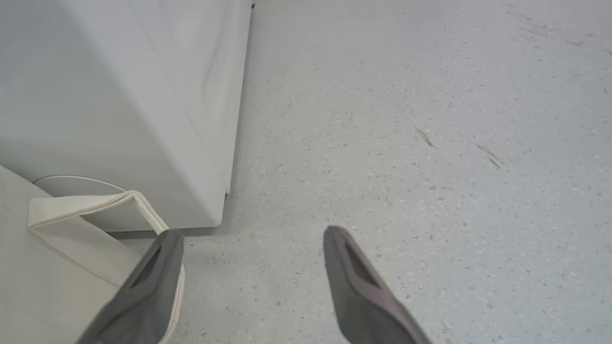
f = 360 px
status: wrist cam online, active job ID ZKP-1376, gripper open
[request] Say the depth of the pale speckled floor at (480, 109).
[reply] Approx. 0.437 meters
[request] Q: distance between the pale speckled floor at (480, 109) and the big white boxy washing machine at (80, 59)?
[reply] Approx. 0.406 meters
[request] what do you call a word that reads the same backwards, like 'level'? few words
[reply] a palindrome
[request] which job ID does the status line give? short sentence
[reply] The active job ID is ZKP-1376.
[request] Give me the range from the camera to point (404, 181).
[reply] Approx. 0.395 meters
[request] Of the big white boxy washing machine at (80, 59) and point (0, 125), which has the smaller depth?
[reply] The big white boxy washing machine at (80, 59)
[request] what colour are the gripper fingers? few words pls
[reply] dark grey
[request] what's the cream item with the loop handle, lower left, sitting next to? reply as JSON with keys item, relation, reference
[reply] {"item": "cream item with loop handle", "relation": "next to", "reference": "big white boxy unit"}
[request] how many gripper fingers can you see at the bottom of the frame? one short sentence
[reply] There are two gripper fingers in view.
